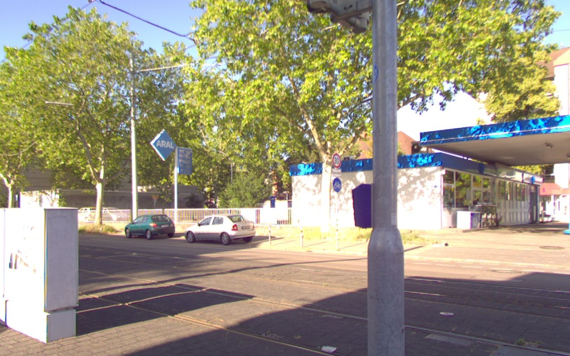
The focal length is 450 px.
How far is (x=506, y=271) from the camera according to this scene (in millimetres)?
10859

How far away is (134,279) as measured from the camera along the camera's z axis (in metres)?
8.96

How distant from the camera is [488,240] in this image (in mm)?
18658

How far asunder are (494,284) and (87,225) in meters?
36.3

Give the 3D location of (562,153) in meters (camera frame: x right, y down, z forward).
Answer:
(16.74, -1.41, 28.00)

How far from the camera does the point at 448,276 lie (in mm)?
9376

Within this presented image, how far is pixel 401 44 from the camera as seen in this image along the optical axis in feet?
6.48

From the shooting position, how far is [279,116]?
77.3 ft

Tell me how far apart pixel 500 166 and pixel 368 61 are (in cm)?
3358

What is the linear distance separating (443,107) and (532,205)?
27433 mm

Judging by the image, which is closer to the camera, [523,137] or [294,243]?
[294,243]

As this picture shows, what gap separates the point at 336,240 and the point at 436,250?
511 cm

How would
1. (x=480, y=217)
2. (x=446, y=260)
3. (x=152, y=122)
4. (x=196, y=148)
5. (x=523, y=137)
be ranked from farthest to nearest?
1. (x=196, y=148)
2. (x=152, y=122)
3. (x=480, y=217)
4. (x=523, y=137)
5. (x=446, y=260)

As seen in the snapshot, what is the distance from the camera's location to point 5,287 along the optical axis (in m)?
7.82

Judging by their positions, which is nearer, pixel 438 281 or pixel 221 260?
pixel 438 281

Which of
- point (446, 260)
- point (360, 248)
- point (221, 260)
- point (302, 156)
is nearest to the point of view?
point (221, 260)

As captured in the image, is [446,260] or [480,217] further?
[480,217]

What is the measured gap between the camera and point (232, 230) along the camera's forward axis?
68.3ft

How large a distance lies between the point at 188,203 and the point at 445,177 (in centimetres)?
3689

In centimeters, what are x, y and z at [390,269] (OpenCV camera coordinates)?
(247, 210, 1054)

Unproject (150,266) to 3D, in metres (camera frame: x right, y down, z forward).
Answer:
(-3.39, 2.18, 11.03)

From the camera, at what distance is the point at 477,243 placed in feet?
59.7

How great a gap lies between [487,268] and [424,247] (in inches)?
236
